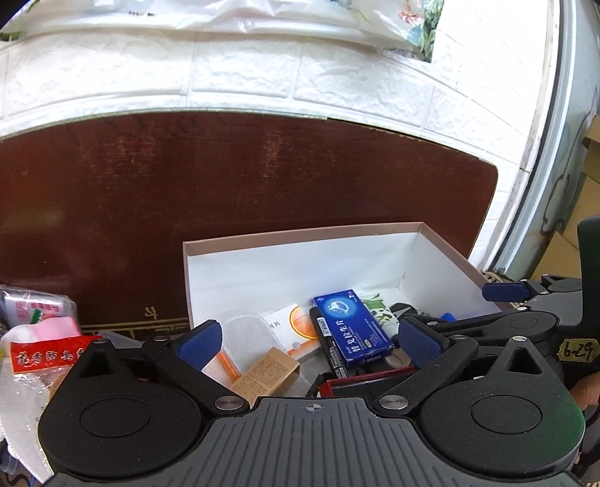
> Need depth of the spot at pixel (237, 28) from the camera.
17.3cm
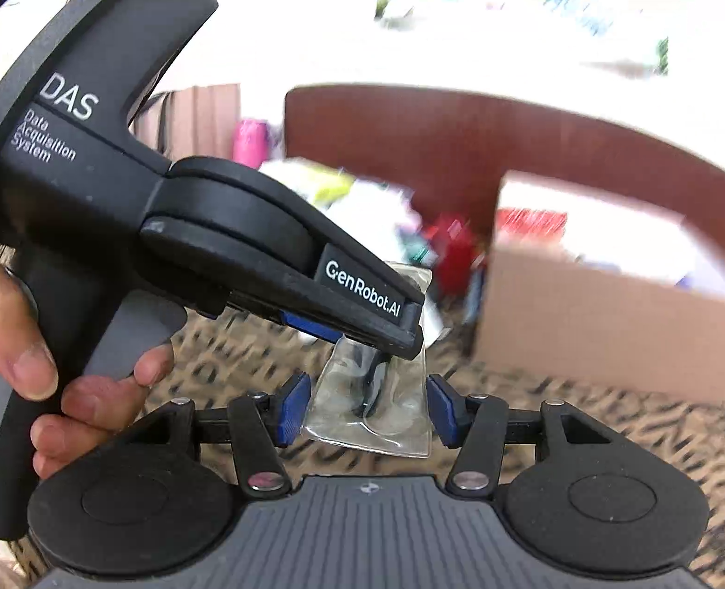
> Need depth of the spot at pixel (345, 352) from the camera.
14.3cm
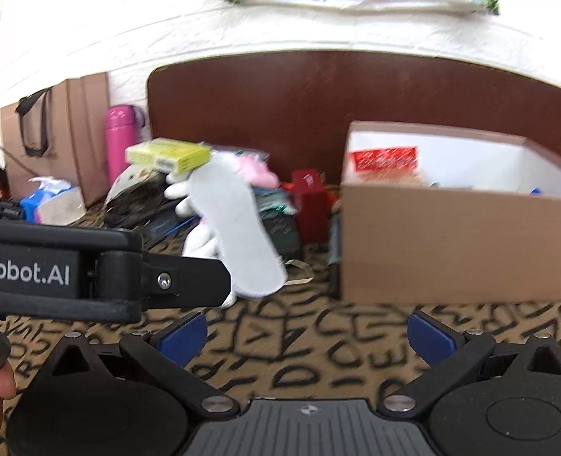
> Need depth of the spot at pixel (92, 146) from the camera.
53.0cm
